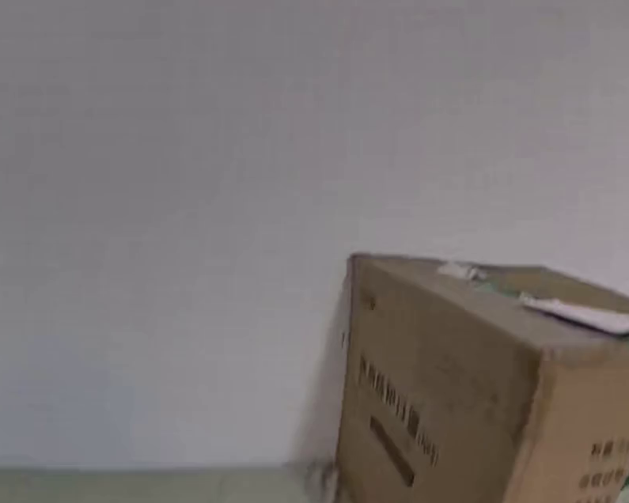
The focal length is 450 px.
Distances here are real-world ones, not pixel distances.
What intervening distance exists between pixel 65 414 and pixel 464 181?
108.8 cm

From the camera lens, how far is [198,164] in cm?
90.5

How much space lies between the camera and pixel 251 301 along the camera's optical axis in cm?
96.5

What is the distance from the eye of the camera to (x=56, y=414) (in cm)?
86.5

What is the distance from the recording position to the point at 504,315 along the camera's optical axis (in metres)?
0.547

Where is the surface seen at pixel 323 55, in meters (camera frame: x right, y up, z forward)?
(0.044, 0.423, 0.948)

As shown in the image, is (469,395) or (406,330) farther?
(406,330)

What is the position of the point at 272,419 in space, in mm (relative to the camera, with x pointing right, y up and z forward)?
(-88, -392, 1007)

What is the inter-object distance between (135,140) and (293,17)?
434mm

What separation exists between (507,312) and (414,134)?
0.554 meters

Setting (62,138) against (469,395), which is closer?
(469,395)

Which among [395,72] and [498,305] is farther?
[395,72]

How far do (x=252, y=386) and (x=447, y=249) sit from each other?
21.98 inches

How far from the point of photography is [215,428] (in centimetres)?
97.1

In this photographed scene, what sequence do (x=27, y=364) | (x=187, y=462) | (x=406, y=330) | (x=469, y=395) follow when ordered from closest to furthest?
(x=469, y=395)
(x=406, y=330)
(x=27, y=364)
(x=187, y=462)

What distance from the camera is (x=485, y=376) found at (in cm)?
51.0

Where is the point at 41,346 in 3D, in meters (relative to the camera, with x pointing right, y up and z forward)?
(-0.598, -0.195, 0.846)

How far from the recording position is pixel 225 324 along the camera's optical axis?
0.954 metres

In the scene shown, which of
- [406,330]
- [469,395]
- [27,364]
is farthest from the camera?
[27,364]

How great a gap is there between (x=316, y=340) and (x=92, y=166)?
617 mm

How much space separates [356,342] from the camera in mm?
974

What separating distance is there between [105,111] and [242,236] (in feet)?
1.275

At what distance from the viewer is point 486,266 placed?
1.009 m
